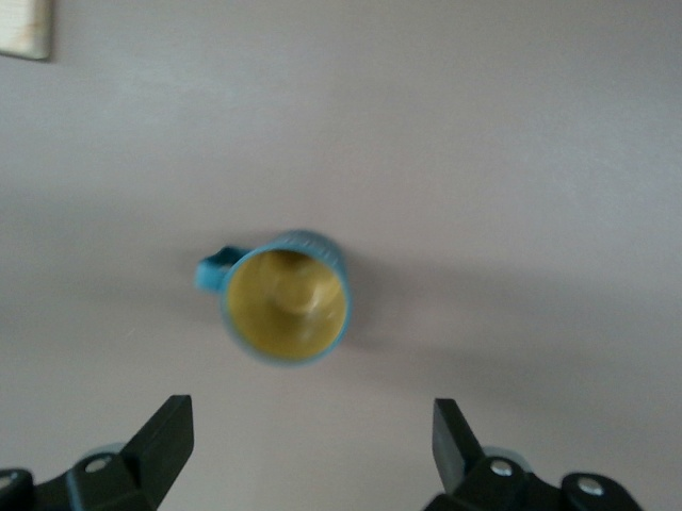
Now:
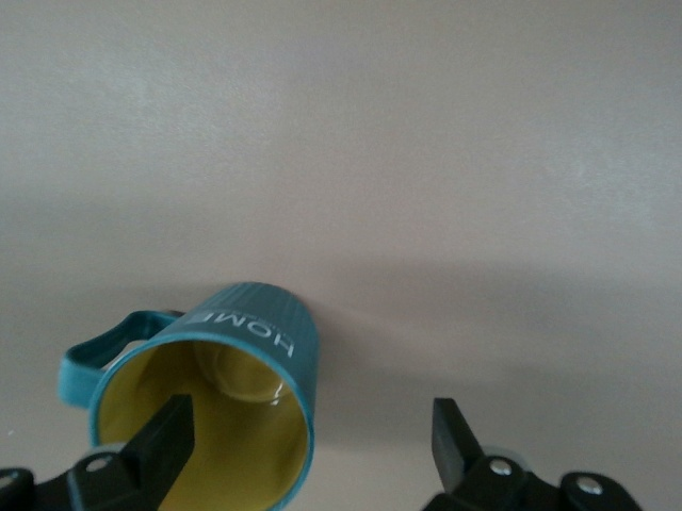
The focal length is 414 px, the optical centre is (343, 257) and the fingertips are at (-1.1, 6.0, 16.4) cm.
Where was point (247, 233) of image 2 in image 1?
[298, 195]
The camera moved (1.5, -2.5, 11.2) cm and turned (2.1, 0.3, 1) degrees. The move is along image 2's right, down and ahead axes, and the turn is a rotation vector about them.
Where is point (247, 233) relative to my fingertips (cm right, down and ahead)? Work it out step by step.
In image 1: (298, 195)
Lens distortion: small
Corrected for the turn = (298, 195) rotated by (-2.1, -0.3, -1) degrees = (295, 211)
Parallax in x = 295 − 247 = 48 px
Pixels from centre = 295 − 343 = -48 px
Depth = (focal length × move right − pixels from centre × move ahead) ÷ parallax = (414 × 1.5 − (-48) × 11.2) ÷ 48 = (621 − (-537.6)) ÷ 48 = 1158.6 ÷ 48 = 24.1 cm
Right of the camera = (x − centre x) × depth ÷ focal length = (247 − 343) × 24.1 ÷ 414 = -5.6 cm
Down from the camera = (y − centre y) × depth ÷ focal length = (233 − 257) × 24.1 ÷ 414 = -1.4 cm
From the fingertips = (right, down, depth) − fingertips = (-5.6, -1.4, 24.1) − (-1.1, 6.0, 16.4) = (-4.5, -7.4, 7.7) cm
Between the fingers? no
